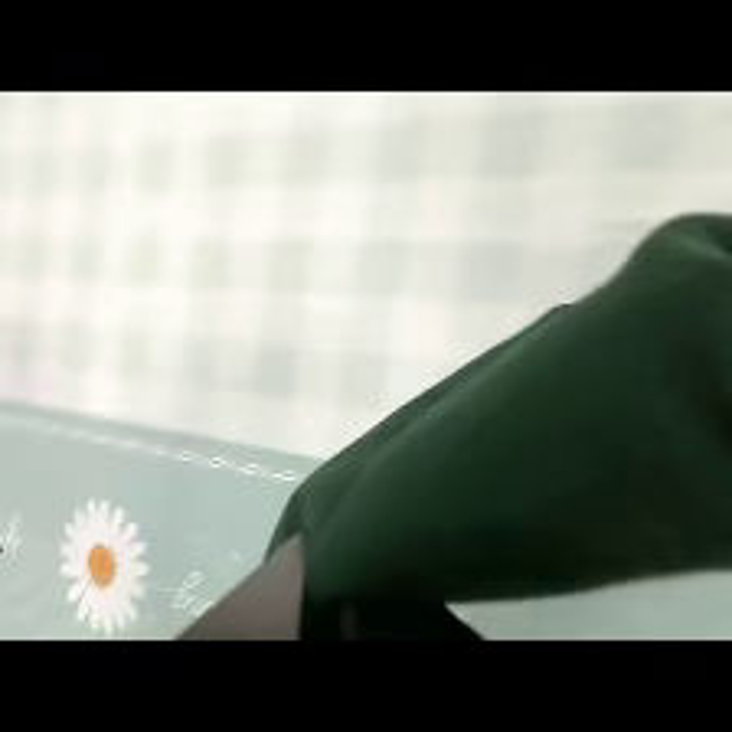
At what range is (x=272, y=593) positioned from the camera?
0.151 meters
